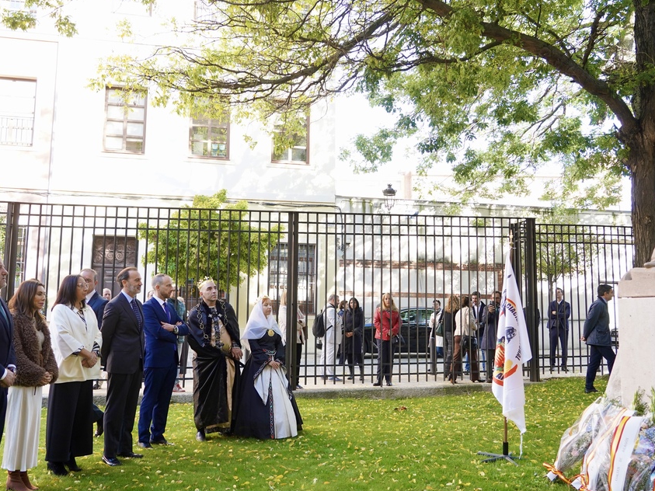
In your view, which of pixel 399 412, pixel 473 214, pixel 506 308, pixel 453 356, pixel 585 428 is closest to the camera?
pixel 585 428

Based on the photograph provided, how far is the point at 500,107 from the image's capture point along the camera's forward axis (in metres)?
12.3

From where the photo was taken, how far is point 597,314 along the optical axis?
39.7 ft

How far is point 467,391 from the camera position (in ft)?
40.8

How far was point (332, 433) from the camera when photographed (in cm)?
854

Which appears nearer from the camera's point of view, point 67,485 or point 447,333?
point 67,485

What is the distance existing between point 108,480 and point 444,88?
7675mm

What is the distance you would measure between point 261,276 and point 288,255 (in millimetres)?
7791

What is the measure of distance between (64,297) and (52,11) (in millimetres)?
5066

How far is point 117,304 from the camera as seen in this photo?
279 inches

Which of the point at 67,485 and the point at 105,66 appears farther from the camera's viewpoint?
the point at 105,66

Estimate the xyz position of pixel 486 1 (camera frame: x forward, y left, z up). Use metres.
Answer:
(8.15, -1.94, 2.99)

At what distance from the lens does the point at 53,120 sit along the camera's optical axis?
66.6 feet

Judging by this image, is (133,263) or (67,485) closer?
(67,485)

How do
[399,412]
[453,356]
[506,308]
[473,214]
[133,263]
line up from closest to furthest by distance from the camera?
[506,308]
[399,412]
[453,356]
[133,263]
[473,214]

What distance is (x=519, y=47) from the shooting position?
10.2 m

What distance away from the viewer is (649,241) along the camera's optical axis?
10582 mm

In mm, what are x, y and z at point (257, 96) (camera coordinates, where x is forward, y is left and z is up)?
(11729, 1246, 2643)

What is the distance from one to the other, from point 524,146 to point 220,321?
355 inches

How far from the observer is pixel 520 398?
683 centimetres

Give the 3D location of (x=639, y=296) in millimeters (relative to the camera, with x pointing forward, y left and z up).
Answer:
(5469, -2534, -413)

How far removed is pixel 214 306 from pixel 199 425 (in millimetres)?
1478

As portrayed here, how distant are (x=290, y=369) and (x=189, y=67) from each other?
551 cm
